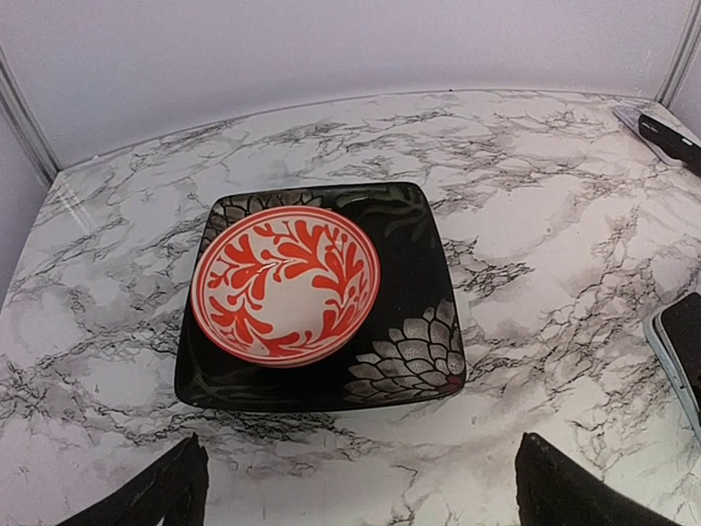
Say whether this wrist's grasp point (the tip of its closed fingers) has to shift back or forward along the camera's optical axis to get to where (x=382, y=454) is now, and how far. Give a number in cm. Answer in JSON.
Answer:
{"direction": "forward", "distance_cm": 12.1}

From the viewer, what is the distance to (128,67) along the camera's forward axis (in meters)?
0.376

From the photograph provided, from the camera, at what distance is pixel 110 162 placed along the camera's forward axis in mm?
419

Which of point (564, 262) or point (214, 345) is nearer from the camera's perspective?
point (214, 345)

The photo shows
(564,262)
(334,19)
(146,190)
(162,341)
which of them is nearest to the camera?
(162,341)

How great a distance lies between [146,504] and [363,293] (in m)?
0.176

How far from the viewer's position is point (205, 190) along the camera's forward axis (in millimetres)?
367

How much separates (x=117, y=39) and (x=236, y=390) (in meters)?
0.456

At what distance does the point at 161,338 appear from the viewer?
0.264 meters

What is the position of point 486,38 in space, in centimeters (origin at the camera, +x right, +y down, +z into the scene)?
(19.3, -34.5, 45.5)

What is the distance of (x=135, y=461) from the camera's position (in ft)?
0.672

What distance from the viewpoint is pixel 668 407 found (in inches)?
8.29

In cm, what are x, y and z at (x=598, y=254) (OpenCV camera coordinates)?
(23.1, -1.5, 30.3)

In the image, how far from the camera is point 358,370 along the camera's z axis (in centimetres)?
23.7

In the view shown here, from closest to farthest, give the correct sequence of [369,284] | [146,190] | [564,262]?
[369,284]
[564,262]
[146,190]

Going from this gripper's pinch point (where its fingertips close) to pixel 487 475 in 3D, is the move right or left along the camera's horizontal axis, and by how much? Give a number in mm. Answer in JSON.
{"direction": "right", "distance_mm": 82}

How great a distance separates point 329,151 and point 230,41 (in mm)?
209

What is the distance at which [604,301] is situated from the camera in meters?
0.273

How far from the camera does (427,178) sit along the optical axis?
36.7cm

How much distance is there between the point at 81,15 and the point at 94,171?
0.216 meters

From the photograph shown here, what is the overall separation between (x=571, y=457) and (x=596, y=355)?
0.280 ft

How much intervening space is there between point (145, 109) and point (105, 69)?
0.279 ft

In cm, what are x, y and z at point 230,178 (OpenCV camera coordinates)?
(-13.8, -10.0, 37.7)

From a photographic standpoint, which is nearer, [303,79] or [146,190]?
[146,190]

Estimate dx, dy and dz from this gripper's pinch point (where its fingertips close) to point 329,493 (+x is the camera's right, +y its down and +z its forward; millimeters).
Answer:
(-18, 84, 106)

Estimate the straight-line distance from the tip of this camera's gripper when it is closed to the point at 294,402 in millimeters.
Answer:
131
